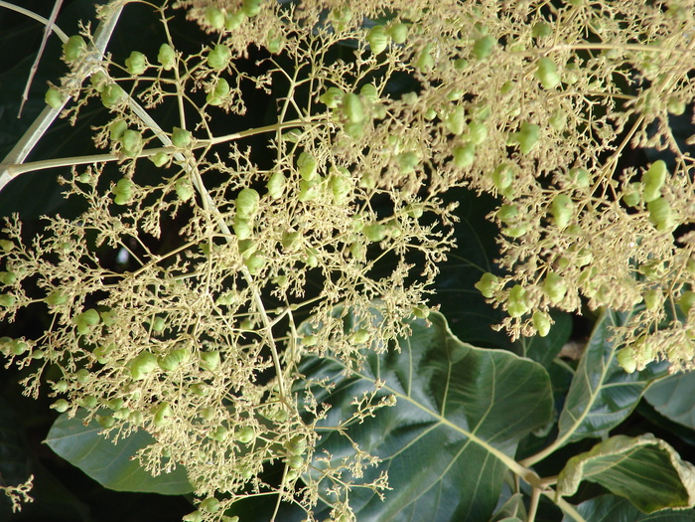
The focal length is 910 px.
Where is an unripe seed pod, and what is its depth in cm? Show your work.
Pixel: (654, 180)
Opposite edges: (646, 202), (661, 160)
Apparent size = √((661 - 646)² + (202 - 160)²) = 45 px
Real size ≈ 2.3 cm
Distance from the camera = focal length × real size / apparent size = 910 × 2.3 / 45 = 46.5 cm
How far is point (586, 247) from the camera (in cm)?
52.1
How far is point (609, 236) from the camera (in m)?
0.523
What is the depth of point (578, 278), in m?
0.524
